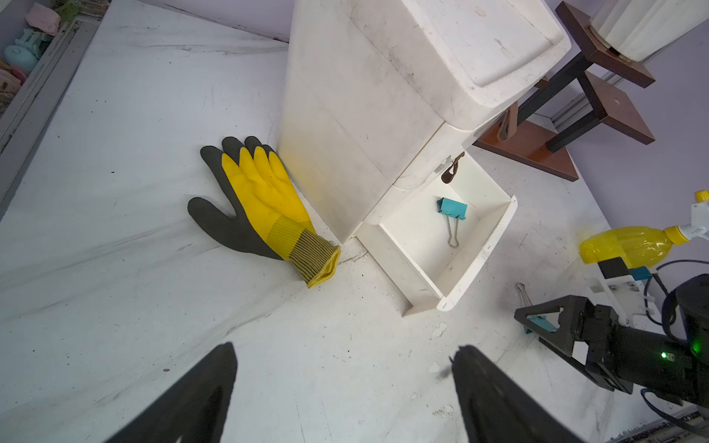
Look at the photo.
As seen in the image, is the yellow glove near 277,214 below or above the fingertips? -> above
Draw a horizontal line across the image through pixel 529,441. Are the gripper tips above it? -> yes
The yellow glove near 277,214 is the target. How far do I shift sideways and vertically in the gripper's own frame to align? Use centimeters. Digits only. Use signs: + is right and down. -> [-9.2, 5.2]
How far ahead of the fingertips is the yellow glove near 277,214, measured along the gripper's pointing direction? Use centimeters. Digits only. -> 22.4
